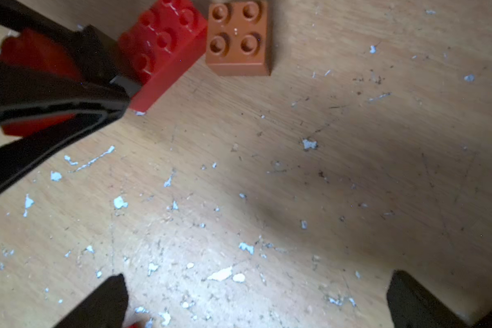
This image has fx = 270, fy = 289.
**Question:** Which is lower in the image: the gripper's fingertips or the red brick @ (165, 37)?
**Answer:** the gripper's fingertips

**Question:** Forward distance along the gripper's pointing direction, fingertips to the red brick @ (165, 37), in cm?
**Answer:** 8.5 centimeters

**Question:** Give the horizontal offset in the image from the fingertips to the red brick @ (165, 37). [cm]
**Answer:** 4.5 centimeters left

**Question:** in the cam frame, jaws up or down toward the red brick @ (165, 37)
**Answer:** up

